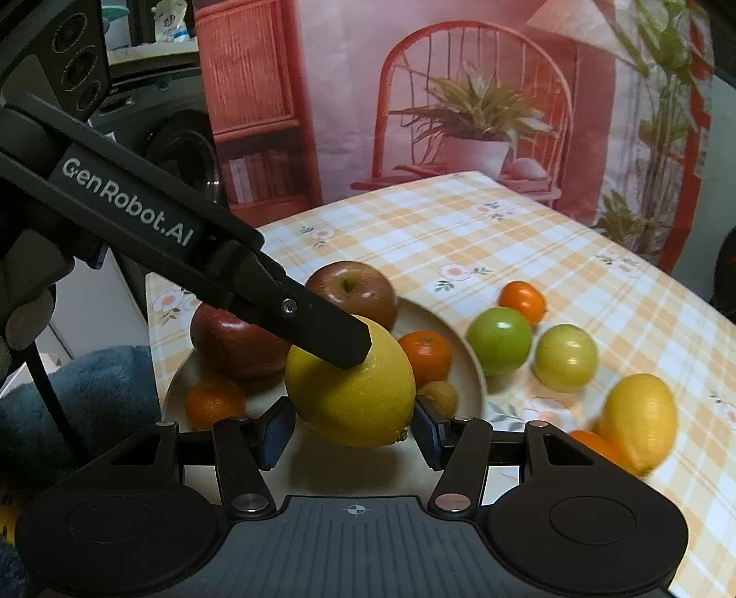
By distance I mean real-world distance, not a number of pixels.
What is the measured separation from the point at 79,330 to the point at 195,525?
99.1cm

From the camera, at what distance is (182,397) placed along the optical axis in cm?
20.0

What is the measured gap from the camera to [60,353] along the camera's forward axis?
0.670 metres

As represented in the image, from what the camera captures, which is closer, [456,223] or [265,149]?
[456,223]

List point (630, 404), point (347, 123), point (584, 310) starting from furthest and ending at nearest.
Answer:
point (347, 123), point (584, 310), point (630, 404)

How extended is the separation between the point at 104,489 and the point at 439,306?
27.1 centimetres

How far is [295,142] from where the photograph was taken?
1.950 feet

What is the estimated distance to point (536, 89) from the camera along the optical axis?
0.480m

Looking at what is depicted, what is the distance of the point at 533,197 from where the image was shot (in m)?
0.634

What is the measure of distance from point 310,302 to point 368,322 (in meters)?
0.037

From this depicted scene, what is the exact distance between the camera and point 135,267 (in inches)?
31.95

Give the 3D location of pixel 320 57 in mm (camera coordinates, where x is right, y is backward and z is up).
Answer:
(-57, -483, 476)

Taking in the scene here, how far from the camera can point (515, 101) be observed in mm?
507

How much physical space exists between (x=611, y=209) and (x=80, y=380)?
0.991 m

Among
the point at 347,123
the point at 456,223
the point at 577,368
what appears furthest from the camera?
the point at 347,123

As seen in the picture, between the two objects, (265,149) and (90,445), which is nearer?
(90,445)

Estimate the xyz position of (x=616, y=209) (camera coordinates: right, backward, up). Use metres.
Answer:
(0.635, -0.611, 0.269)

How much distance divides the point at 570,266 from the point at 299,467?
0.338m

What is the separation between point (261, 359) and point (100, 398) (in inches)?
6.20

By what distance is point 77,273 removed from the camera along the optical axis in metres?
0.690

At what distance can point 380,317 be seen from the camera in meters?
0.212

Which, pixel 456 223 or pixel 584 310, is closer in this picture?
pixel 584 310

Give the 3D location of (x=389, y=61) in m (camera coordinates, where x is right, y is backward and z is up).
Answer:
(0.067, -0.486, 0.468)
